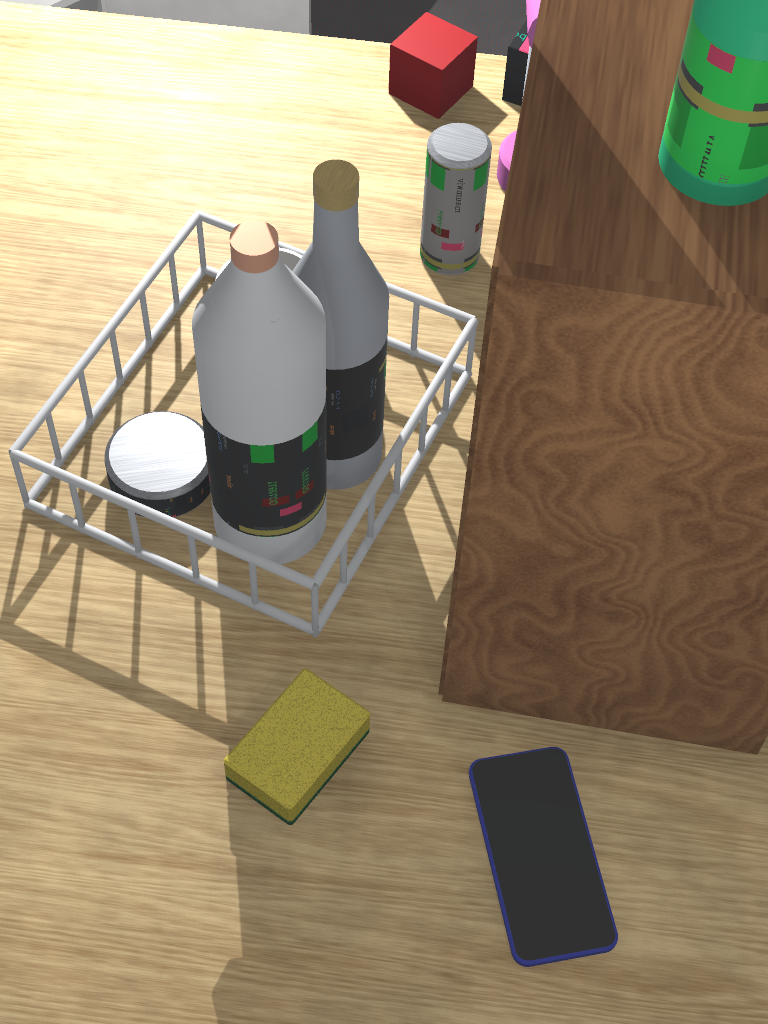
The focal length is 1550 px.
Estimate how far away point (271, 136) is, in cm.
145.1
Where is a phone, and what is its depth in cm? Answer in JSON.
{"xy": [542, 857], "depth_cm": 105.3}
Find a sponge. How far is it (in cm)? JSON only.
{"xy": [297, 746], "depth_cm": 106.9}
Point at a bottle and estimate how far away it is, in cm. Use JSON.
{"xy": [263, 399], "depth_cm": 101.6}
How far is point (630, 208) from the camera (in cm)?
77.8
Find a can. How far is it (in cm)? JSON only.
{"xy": [454, 197], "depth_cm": 127.7}
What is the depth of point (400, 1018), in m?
0.998
